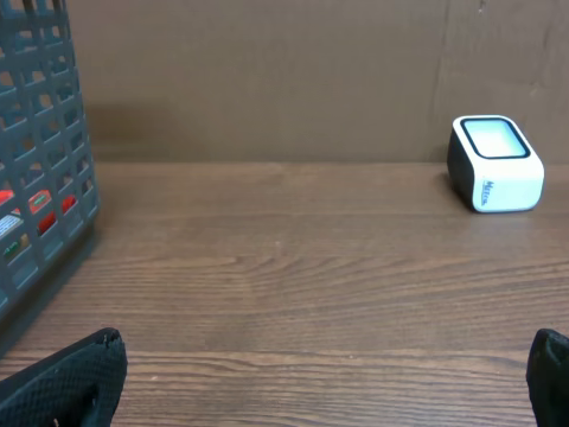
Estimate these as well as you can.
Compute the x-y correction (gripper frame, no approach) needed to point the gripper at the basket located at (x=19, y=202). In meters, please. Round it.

To line the gripper up with the basket located at (x=19, y=202) in its own frame, it should move 0.24 m to the left and 0.05 m down.

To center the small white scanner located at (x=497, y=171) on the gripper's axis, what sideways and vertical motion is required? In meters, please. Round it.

Move 0.21 m to the right and 0.08 m down.

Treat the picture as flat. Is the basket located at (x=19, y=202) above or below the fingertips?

In the picture, the basket located at (x=19, y=202) is above the fingertips.

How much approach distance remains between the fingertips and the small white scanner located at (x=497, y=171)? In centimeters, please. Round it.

Around 36 cm forward.

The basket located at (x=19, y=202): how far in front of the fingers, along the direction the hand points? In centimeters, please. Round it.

20 cm more.

